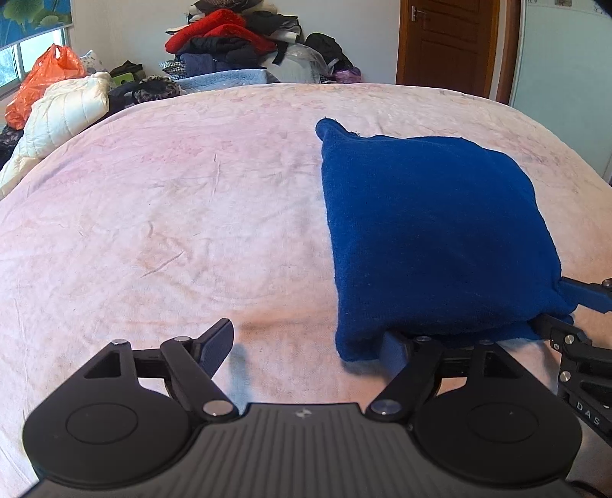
### The pink bed cover at column 191, row 215 is less than 16 centimetres from camera, true? (yes/no)
no

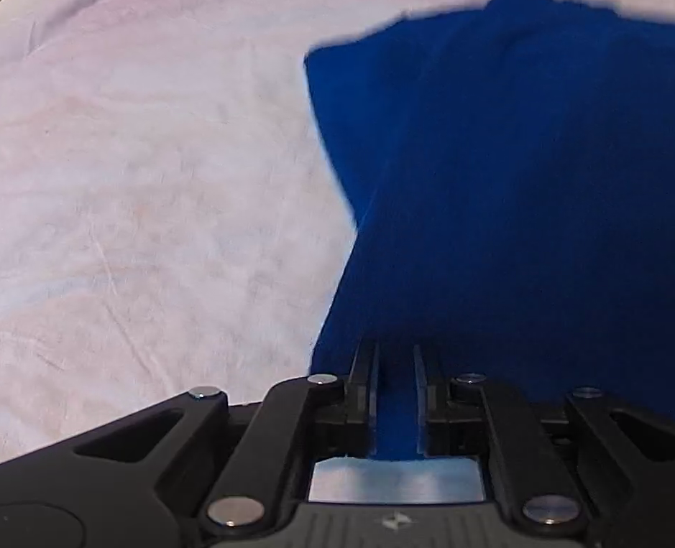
### The point at column 614, row 311 is less than 20 centimetres from camera, true? (yes/no)
yes

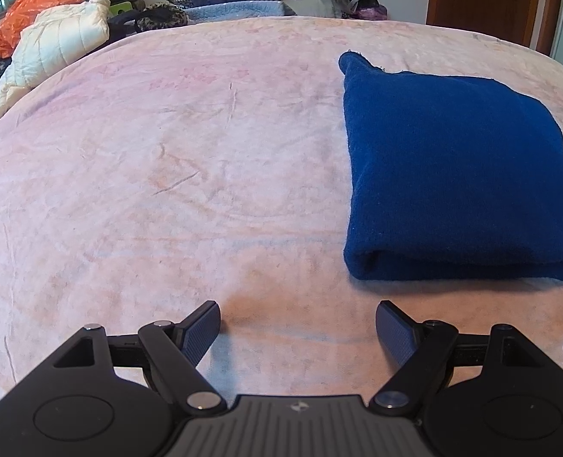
### The pink bedspread at column 140, row 184 is less than 10 centimetres from camera, true? (yes/no)
no

